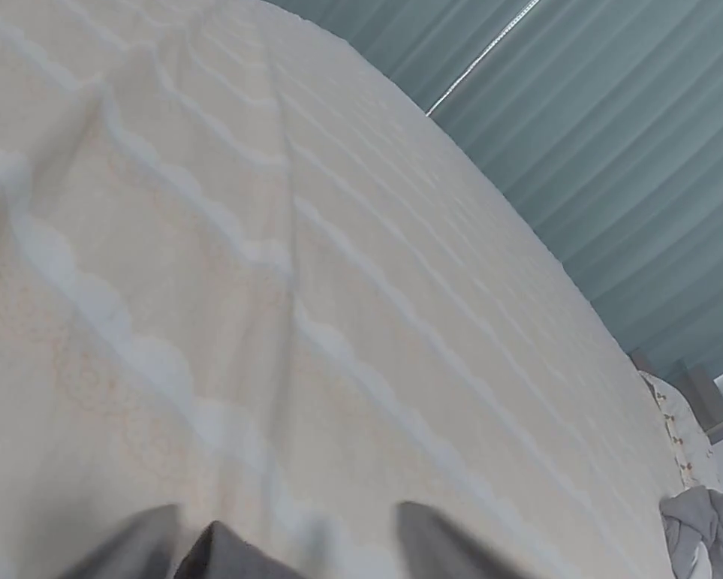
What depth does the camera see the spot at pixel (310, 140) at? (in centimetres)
31.3 cm
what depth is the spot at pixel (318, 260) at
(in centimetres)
20.7 cm
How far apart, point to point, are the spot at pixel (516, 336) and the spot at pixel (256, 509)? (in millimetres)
338 mm
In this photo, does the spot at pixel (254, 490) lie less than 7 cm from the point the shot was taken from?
no
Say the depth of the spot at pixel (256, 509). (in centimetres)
10.0 cm
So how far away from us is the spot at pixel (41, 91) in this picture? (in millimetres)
129 mm
